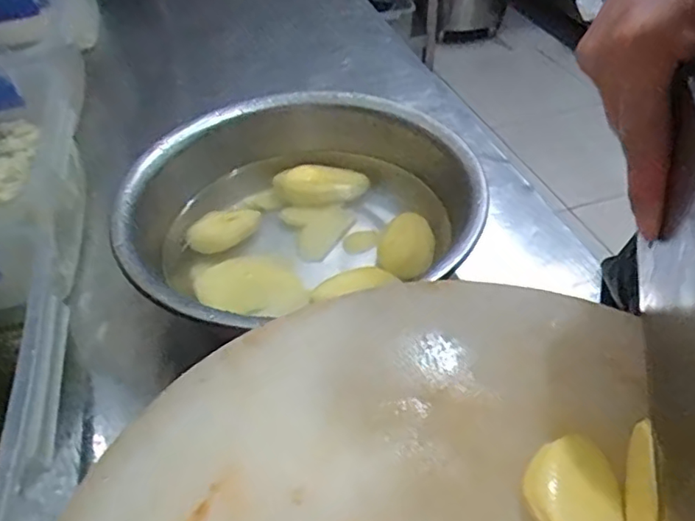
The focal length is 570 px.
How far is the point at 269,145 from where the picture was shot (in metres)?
0.600

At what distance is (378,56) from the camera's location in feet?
2.798

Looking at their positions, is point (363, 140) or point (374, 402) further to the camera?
point (363, 140)

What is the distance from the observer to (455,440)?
10.60 inches

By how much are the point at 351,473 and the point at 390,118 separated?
38.6 centimetres

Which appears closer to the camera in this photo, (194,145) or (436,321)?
(436,321)

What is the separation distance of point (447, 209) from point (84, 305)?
0.343m

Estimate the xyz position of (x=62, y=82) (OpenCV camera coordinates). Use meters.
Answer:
(-0.378, -0.236, 0.761)

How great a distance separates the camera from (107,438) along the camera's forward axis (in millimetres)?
431

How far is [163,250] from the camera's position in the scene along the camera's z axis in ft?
1.686

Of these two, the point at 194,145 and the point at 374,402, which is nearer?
the point at 374,402

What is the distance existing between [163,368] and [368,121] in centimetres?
30.3

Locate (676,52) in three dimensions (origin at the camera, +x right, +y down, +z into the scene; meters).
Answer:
(0.133, -0.084, 0.233)

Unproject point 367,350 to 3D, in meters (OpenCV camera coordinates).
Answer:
(0.011, 0.050, 0.317)

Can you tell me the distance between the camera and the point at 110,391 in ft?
1.524

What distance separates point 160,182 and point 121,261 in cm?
13.0

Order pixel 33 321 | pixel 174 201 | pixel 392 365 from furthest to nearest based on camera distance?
1. pixel 174 201
2. pixel 33 321
3. pixel 392 365

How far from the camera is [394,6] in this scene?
93.27 inches

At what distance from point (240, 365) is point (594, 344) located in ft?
0.624

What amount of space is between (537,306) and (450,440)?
0.106 meters

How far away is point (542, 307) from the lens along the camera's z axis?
1.088 feet

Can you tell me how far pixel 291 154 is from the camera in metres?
0.600

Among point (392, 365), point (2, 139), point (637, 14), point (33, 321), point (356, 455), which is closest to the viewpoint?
point (637, 14)
